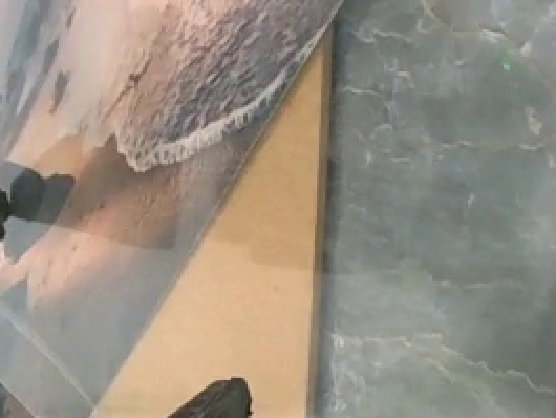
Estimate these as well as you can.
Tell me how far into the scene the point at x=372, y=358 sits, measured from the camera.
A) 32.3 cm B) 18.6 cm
B) 18.6 cm
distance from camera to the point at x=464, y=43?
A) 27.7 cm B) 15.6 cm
B) 15.6 cm
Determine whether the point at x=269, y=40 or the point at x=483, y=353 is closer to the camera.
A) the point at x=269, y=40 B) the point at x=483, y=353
B) the point at x=483, y=353
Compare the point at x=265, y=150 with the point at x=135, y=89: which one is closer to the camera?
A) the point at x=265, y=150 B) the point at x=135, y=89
A) the point at x=265, y=150
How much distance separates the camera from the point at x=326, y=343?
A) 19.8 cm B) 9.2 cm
A) 19.8 cm
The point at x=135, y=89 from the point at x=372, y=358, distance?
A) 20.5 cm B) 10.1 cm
B) 10.1 cm
